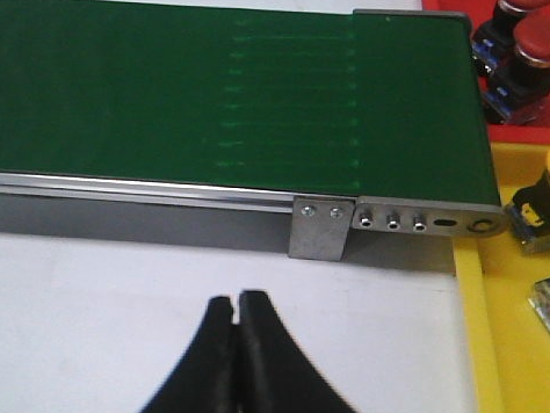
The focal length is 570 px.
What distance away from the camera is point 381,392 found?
12.81 inches

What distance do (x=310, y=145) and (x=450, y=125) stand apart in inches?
3.25

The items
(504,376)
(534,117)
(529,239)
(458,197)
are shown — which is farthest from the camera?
(534,117)

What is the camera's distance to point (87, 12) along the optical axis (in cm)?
38.1

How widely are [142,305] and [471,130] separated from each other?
0.220 meters

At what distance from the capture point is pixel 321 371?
0.330m

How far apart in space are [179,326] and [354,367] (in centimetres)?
10.3

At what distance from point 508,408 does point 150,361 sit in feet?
0.647

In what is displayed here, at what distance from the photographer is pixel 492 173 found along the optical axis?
32.3cm

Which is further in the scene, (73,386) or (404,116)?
(404,116)

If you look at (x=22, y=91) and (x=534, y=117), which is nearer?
(x=22, y=91)

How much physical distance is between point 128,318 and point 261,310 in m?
0.257

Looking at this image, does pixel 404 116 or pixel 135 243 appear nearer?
pixel 404 116

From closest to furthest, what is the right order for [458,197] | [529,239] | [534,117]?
1. [458,197]
2. [529,239]
3. [534,117]

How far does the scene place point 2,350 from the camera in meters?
0.327

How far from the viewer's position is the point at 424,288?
14.13 inches

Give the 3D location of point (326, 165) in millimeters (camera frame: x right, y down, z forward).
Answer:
(29, -23, 320)

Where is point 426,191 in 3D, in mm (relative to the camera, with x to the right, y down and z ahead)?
(80, -8, 313)

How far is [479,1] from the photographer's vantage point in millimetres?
504

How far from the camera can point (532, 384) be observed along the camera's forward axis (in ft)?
1.087

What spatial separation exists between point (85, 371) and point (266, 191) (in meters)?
0.145

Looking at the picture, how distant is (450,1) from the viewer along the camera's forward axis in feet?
1.650

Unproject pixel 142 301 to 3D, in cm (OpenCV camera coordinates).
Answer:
(-8.1, 5.8, 34.7)
